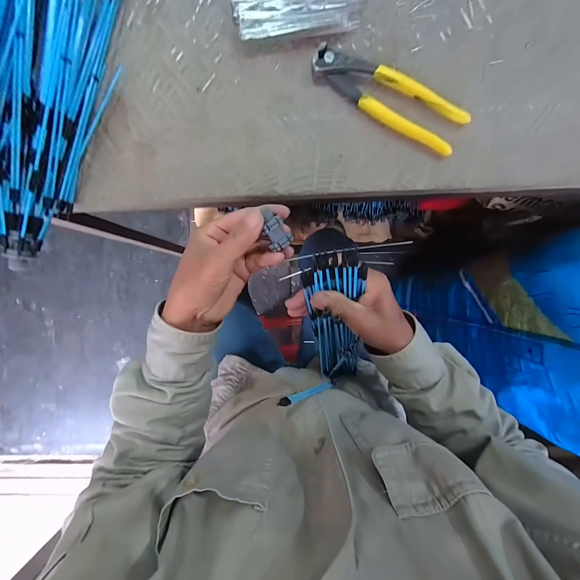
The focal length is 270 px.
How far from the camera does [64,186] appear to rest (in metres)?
0.27

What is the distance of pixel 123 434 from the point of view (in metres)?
0.25

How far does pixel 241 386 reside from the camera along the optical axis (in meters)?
0.46

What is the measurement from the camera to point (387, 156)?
0.911 feet

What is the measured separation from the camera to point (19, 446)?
1050 millimetres

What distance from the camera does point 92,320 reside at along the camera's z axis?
1076 millimetres

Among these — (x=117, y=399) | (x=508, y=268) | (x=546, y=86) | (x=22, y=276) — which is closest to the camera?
(x=117, y=399)

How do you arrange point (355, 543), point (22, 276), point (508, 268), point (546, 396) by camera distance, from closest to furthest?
point (355, 543) → point (546, 396) → point (508, 268) → point (22, 276)

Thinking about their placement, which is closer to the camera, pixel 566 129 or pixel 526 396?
pixel 566 129

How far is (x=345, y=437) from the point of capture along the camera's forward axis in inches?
9.81

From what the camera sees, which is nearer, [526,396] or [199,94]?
[199,94]

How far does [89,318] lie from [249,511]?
3.874ft

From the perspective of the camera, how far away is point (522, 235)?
2.723 ft

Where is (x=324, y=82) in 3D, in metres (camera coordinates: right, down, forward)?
(0.036, -0.218, 0.279)

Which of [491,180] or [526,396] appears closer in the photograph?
[491,180]

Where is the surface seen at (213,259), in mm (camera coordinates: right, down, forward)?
(-63, -25, 219)

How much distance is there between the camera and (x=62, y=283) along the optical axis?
1.05 meters

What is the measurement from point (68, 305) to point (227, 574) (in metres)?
1.24

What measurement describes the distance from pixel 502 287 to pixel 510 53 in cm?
35.8

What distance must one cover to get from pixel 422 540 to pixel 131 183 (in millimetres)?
381

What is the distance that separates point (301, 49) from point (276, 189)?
14.8 centimetres

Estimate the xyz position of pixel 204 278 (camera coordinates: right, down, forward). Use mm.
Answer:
(-71, -10, 220)

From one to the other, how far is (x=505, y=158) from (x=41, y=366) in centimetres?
148.4
